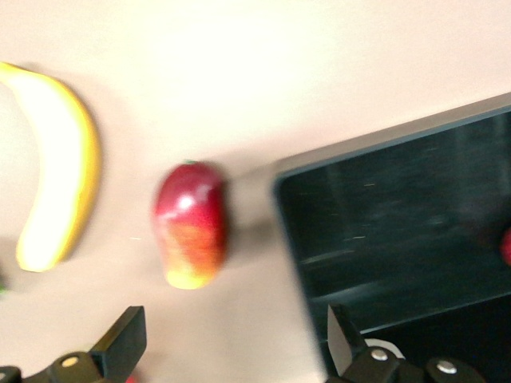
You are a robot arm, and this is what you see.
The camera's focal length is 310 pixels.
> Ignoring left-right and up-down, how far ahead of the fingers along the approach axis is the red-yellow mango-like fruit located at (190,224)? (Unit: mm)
97 millimetres
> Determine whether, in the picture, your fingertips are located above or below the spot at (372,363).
Above
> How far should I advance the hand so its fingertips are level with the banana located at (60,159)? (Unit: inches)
4.6 inches
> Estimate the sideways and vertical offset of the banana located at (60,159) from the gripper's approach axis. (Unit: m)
Left 0.165 metres; up 0.083 metres
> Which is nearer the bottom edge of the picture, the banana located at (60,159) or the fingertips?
The fingertips
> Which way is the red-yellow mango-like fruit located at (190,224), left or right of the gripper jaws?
Left
